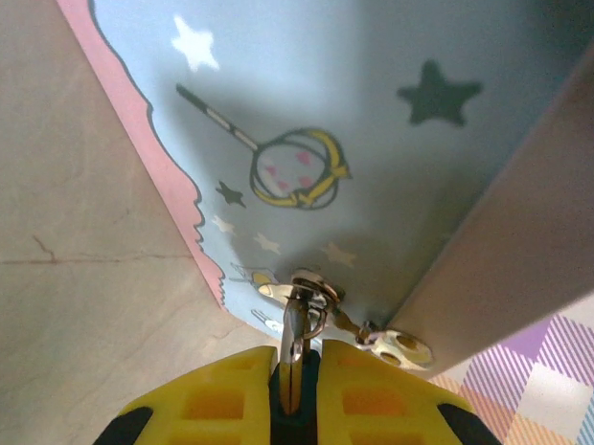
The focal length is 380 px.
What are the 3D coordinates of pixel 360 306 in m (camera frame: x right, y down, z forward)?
(0.014, 0.018, 0.081)

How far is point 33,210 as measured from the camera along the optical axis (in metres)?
0.06

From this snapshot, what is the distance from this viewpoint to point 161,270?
103 mm

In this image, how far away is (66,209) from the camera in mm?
65

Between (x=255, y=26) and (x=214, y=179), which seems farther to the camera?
(x=214, y=179)

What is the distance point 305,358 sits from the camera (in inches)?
3.03

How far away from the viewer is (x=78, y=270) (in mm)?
74

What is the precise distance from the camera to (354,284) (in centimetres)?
7.5

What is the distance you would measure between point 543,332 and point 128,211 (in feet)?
2.40

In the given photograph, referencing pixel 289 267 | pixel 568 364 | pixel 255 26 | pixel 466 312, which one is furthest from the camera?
pixel 568 364

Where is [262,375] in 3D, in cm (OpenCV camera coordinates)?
(-0.7, 3.0, 7.3)

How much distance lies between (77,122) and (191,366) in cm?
12.3

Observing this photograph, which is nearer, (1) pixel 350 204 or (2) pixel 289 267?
(1) pixel 350 204

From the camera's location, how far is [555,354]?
0.62 meters

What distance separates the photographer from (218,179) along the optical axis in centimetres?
6.9

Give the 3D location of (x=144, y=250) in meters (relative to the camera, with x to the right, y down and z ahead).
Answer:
(-0.038, 0.007, 0.092)

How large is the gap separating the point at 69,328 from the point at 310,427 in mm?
54

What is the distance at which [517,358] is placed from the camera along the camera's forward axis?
2.053 feet

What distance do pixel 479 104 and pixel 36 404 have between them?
0.325 feet

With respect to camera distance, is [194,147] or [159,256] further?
[159,256]

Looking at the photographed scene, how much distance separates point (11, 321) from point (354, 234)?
0.202 ft

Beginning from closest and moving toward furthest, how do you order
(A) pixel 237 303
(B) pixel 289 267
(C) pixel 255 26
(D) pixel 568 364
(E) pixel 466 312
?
(C) pixel 255 26 → (E) pixel 466 312 → (B) pixel 289 267 → (A) pixel 237 303 → (D) pixel 568 364

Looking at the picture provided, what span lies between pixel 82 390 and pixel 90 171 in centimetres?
6.0
